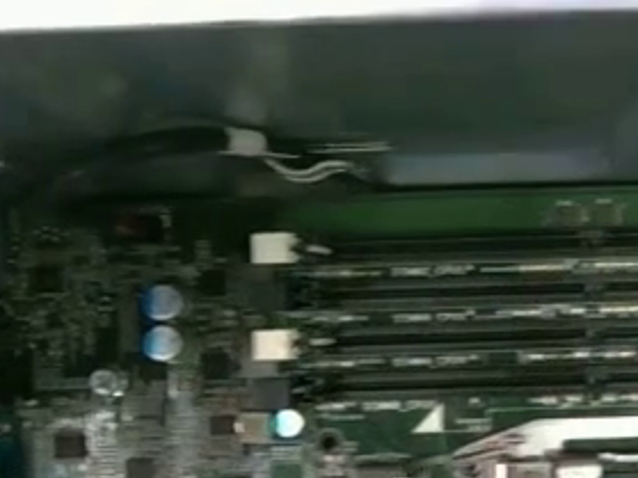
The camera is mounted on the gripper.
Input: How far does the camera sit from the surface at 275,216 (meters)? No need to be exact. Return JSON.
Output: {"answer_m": 0.21}
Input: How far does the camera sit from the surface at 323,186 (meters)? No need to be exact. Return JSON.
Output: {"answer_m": 0.20}
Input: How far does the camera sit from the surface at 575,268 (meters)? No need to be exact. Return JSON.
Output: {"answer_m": 0.20}
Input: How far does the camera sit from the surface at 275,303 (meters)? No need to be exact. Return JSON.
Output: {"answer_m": 0.19}
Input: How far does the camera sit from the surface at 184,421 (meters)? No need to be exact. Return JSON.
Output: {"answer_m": 0.21}
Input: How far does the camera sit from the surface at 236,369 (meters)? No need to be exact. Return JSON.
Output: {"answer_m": 0.21}
